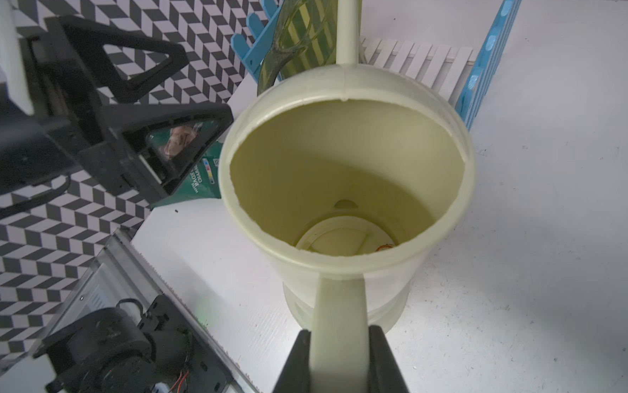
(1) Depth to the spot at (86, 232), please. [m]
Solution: 0.476
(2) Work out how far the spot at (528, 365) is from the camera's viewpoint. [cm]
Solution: 23.8
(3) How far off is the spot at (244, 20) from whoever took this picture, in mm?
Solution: 587
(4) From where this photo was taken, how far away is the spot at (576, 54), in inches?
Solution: 13.2
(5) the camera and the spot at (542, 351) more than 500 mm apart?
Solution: no
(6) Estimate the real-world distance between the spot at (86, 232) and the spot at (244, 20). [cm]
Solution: 56.0
